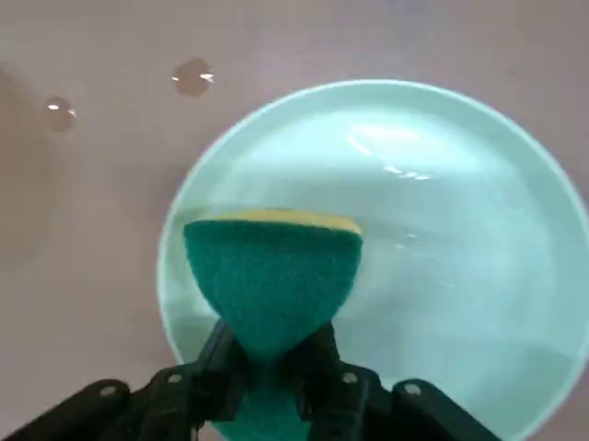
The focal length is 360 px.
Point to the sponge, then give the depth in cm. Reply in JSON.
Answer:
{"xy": [270, 281], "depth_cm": 11.6}

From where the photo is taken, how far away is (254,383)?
123mm

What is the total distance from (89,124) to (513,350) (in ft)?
0.738

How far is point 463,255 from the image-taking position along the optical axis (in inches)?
6.14

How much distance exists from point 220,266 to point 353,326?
83 millimetres

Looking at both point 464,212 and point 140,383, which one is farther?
point 140,383

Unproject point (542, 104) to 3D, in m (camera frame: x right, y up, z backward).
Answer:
(0.099, 0.049, -0.143)

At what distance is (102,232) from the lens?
0.605ft

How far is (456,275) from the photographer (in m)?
0.158

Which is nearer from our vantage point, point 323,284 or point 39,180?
point 323,284

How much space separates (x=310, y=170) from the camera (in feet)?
0.517

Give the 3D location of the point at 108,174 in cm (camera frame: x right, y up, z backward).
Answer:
(-9.5, 2.5, -17.7)

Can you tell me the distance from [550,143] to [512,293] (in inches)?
2.56

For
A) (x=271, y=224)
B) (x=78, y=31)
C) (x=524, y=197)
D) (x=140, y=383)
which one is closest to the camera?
(x=271, y=224)

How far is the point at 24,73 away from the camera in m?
0.173

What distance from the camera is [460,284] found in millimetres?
159

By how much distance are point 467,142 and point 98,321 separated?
20.6 centimetres

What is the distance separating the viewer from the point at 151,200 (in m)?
0.177
